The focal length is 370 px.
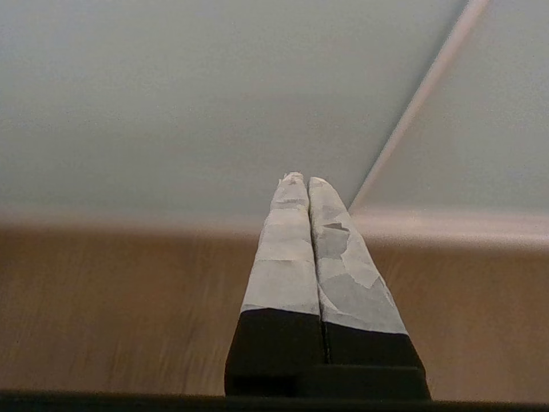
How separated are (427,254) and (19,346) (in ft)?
2.951

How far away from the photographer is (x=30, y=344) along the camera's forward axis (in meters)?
0.738

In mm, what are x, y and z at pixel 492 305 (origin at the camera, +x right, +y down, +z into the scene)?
(486, 224, 820)

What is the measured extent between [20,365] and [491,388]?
37.95 inches

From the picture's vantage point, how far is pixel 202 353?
735mm

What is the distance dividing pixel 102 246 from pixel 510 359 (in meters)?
0.923

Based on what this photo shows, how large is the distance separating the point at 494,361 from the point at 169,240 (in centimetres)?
74.7

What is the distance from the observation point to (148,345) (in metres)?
0.739

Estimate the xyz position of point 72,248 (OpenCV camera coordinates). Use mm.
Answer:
(-453, 95, 811)

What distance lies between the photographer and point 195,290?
0.781 meters

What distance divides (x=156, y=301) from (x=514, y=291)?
798 millimetres

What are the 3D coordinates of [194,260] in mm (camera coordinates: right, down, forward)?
(-177, 120, 803)

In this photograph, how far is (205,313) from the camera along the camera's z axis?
0.763 meters

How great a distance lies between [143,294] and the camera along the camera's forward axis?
0.775 m

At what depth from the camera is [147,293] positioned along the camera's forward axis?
777mm

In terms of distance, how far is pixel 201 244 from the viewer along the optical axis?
81.1 cm

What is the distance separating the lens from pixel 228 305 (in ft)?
2.525

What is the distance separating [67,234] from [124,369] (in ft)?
1.036
